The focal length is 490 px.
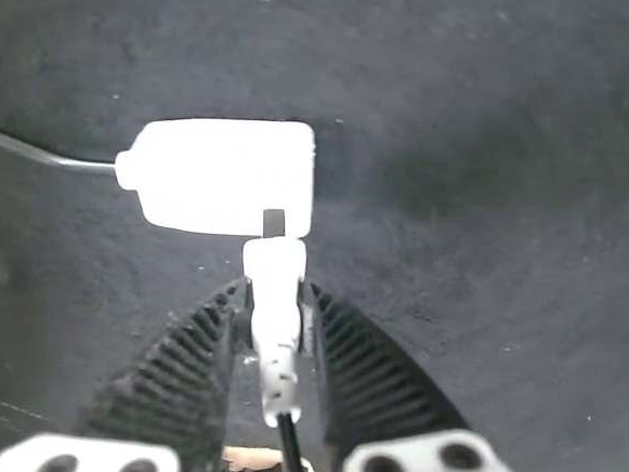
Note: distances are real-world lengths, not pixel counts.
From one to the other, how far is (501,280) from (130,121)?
13.3 cm

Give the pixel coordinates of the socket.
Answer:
[217,177]

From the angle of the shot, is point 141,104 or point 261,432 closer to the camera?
point 141,104

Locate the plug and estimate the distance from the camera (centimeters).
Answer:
(274, 271), 12.6 centimeters

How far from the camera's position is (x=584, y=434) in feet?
0.741

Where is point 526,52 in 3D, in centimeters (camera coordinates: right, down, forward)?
(5.4, -4.7, 12.7)

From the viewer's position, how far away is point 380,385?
93 mm

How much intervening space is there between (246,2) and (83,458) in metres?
0.106

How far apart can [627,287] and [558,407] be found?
0.071 metres

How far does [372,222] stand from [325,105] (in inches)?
1.70

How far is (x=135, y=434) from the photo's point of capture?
81mm

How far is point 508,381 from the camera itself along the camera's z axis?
0.678 feet

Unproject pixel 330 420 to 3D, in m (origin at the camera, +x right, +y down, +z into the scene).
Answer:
(0.003, 0.032, 0.086)

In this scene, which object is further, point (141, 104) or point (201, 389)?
point (141, 104)

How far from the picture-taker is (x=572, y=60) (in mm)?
127

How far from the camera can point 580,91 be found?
0.434 ft

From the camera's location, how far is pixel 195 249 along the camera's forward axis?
0.574ft

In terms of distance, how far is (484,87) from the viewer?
133 millimetres

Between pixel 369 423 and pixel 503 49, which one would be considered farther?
pixel 503 49
